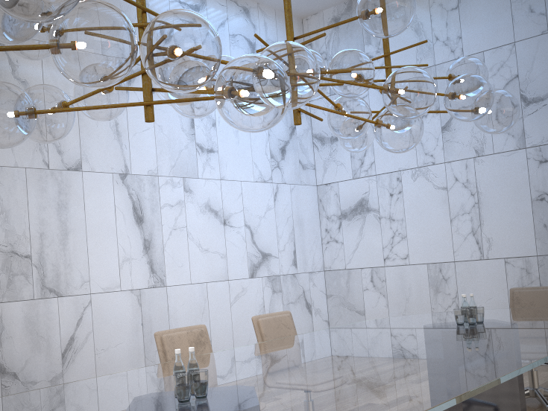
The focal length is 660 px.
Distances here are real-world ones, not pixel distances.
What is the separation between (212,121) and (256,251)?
1747mm

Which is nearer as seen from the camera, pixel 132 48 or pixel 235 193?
pixel 132 48

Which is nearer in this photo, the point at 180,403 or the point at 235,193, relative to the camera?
the point at 180,403

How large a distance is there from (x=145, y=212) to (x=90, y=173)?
0.78 meters

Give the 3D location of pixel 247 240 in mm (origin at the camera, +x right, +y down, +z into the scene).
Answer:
(-335, 454, 8442)

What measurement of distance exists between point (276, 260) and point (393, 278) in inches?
62.0

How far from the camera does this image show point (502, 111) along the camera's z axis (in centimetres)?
411

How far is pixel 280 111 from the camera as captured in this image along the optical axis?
2.38 metres

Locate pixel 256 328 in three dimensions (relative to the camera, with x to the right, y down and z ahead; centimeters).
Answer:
(-14, 98, 520)

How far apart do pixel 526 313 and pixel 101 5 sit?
4.47 m

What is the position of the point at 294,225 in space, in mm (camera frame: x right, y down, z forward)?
(288, 277, 9218)

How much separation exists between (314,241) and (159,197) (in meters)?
2.89

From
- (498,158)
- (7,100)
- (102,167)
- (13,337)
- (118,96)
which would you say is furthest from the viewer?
(498,158)

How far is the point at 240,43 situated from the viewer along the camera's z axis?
28.9ft

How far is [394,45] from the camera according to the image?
29.4ft

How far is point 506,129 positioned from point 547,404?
2.63 m

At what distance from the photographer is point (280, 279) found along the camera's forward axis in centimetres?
885

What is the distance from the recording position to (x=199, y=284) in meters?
7.70

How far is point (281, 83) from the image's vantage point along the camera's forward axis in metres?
2.35

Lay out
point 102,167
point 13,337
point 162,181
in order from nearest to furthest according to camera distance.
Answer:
point 13,337
point 102,167
point 162,181

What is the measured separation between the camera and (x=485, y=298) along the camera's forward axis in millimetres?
8070

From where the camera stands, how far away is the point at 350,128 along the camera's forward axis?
4084mm

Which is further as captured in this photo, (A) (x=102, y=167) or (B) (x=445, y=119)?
(B) (x=445, y=119)
